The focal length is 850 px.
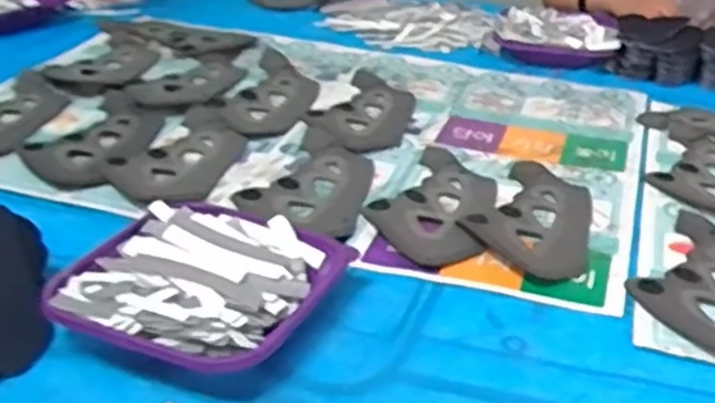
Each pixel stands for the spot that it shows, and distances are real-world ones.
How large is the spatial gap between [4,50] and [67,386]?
0.682 meters

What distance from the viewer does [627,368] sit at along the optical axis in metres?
0.627

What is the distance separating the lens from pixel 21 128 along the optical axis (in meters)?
0.947

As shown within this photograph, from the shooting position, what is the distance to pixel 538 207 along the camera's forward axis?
82.2 centimetres

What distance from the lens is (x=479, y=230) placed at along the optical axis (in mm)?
781

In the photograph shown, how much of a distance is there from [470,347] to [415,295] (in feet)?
0.249

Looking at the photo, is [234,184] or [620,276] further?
[234,184]

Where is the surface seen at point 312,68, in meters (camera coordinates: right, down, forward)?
(-0.058, -0.175, 1.136)

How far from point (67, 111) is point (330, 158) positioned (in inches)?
12.13

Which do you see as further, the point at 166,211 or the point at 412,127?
the point at 412,127

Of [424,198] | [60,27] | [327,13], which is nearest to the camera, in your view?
[424,198]

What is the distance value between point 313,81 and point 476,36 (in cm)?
31.9

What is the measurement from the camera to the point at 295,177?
2.780 ft

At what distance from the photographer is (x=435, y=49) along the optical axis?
1.238m

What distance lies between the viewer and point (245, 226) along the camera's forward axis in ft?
2.329

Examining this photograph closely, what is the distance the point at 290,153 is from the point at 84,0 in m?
0.552

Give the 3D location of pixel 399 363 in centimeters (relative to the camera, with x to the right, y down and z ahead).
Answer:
(3.1, 12.0, 62.6)

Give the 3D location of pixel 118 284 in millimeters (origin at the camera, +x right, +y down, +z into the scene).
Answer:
(-174, 61, 641)

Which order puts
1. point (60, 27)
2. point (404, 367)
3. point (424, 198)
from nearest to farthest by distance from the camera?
1. point (404, 367)
2. point (424, 198)
3. point (60, 27)

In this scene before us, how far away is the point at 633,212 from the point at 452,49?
0.501 m

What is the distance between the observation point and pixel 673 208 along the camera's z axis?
2.740ft

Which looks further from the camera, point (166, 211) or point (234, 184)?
point (234, 184)

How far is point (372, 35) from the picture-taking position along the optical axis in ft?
4.180
